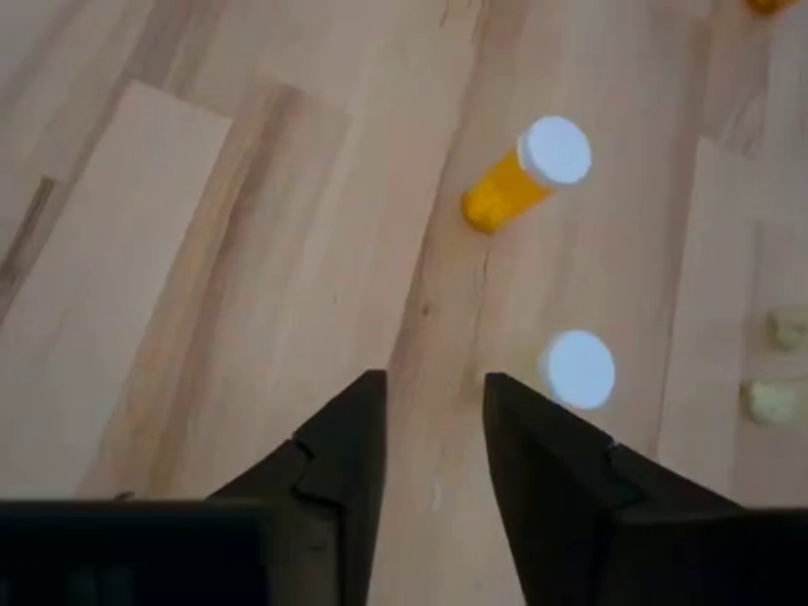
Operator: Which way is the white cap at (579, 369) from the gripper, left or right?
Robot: right
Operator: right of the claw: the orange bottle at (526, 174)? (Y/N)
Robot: Y.
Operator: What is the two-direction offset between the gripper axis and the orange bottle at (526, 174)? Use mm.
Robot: 38 to the right / 33 up
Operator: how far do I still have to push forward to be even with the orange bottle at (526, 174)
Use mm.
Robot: 109
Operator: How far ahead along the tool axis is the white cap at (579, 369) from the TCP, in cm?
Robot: 6.6
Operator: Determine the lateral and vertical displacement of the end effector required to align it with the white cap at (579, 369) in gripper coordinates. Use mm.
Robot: 51 to the right / 25 down
